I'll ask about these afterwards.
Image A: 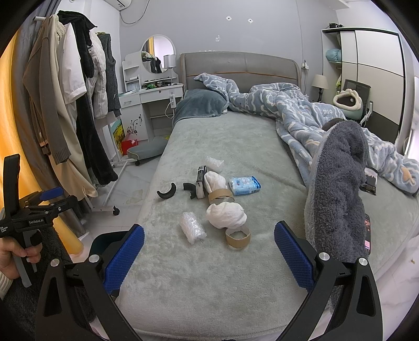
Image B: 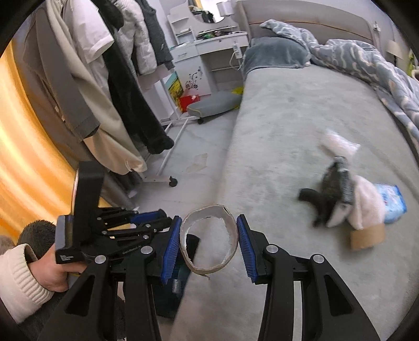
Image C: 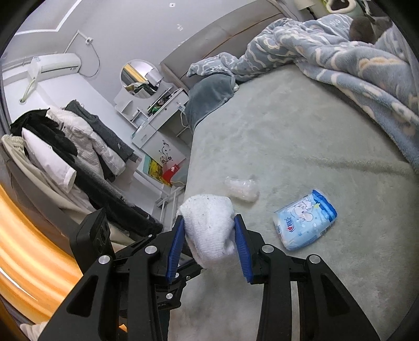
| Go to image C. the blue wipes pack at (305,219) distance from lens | 156 mm |
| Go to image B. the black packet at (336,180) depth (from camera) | 138 mm |
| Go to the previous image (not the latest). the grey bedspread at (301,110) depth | 325 mm |
